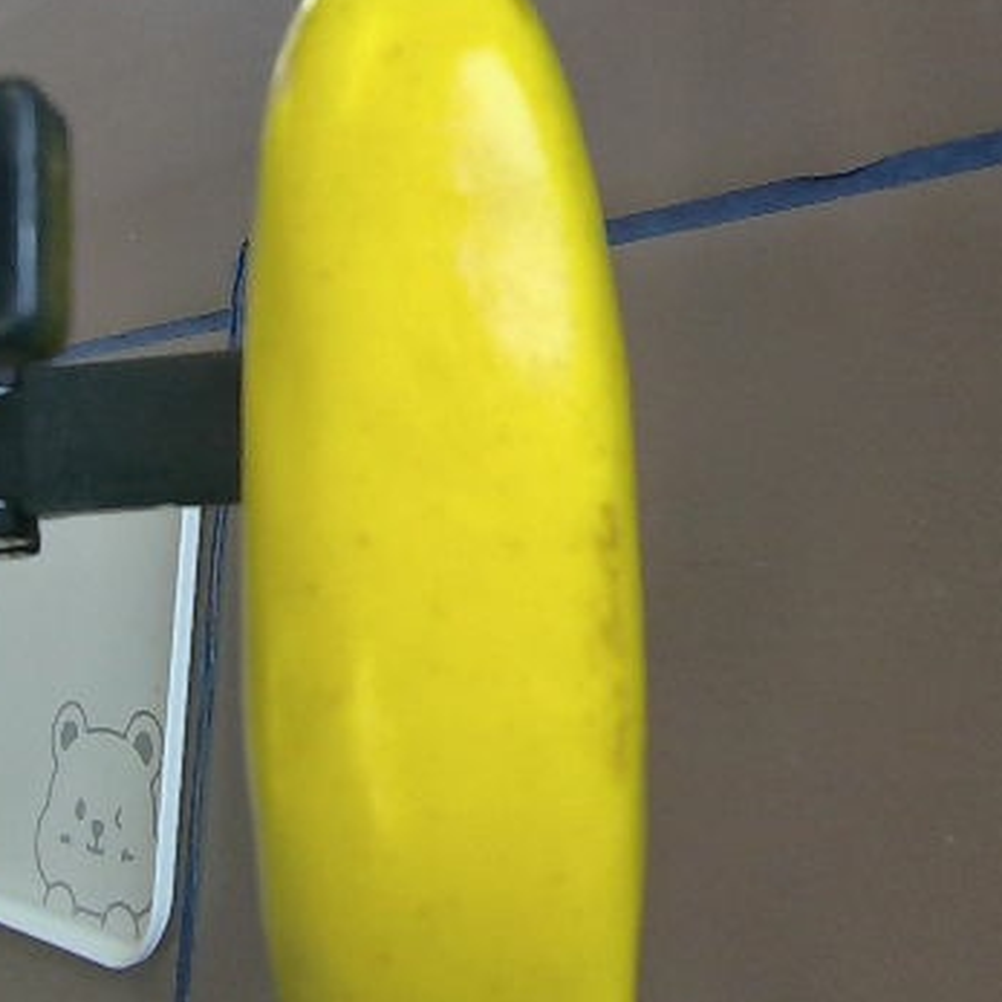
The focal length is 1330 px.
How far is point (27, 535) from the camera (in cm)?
19.4
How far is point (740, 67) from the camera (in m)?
0.436
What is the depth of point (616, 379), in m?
0.122
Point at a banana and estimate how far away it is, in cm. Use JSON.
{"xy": [440, 489], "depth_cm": 11.3}
